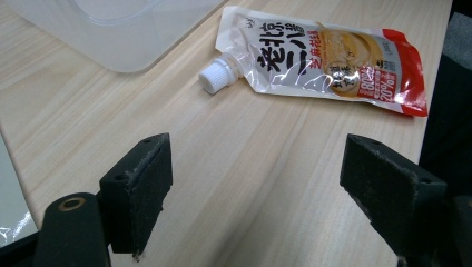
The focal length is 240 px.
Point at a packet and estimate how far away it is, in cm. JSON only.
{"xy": [298, 58], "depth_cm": 17.3}
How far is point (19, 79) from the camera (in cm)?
16.4
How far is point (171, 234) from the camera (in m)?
0.127
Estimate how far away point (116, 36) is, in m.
0.134
